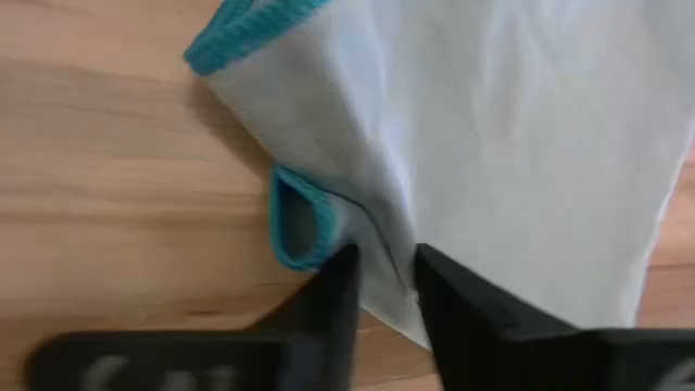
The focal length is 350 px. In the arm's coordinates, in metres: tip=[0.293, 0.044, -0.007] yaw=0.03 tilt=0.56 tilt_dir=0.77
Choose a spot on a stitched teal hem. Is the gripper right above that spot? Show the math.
Stitched teal hem: at (321, 224)
Going straight down, the gripper lands at: (379, 259)
Offset right in the image ~ -0.022 m
Offset up in the image ~ 0.012 m
Image right, in the arm's axes = (cos(yaw), sin(yaw)) = (cos(0.03), sin(0.03)) = (1.000, 0.030)
Image up, in the arm's axes = (-sin(yaw), cos(yaw)) = (-0.030, 1.000)
Move = offset right * image right + offset up * image up = -0.022 * (1.000, 0.030) + 0.012 * (-0.030, 1.000) = (-0.022, 0.011) m
New position = tip + move = (0.293, 0.044) + (-0.022, 0.011) = (0.271, 0.055) m
Distance to move = sqrt((-0.022)**2 + 0.011**2) = 0.025 m
Lined up (within 0.02 m)? 0.025 >= 0.02, so no
